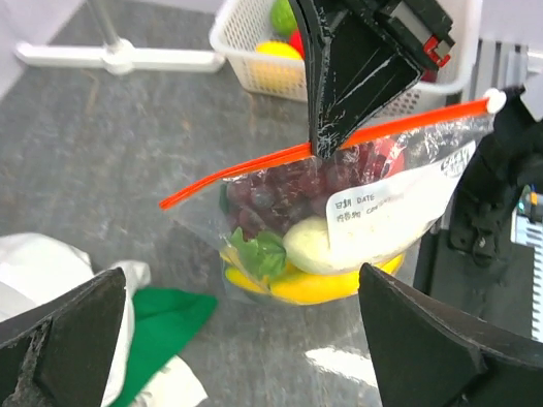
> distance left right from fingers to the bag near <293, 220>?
Right: 35 millimeters.
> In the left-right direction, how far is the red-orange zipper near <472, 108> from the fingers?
Right: 162 millimeters.
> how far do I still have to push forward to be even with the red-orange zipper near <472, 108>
About 163 millimeters.
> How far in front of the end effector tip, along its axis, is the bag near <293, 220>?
About 100 millimeters.
